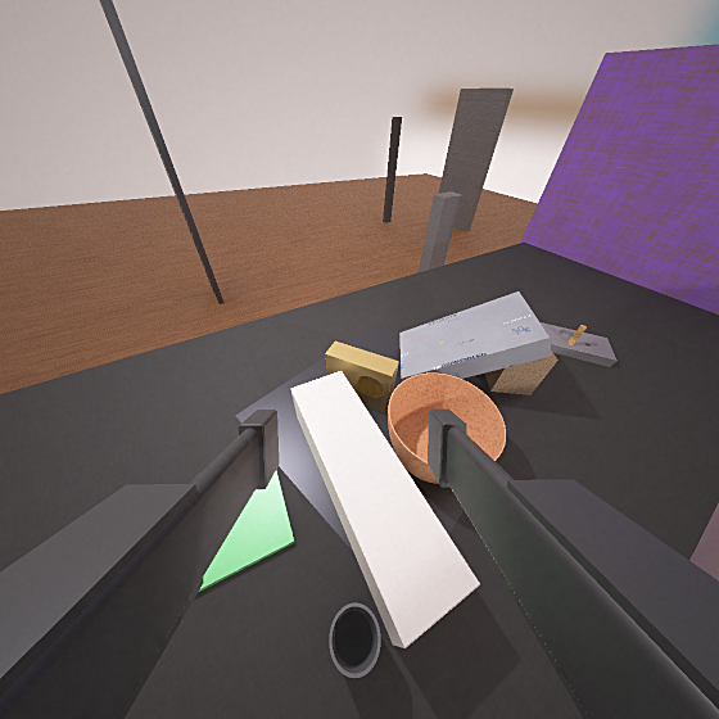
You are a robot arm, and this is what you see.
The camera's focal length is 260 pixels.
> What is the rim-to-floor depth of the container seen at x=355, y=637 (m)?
0.049 m
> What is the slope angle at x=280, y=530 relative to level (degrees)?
0°
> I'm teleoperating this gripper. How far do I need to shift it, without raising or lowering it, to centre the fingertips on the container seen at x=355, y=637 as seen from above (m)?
0.064 m
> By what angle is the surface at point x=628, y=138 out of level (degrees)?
90°
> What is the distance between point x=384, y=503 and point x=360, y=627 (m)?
0.100 m
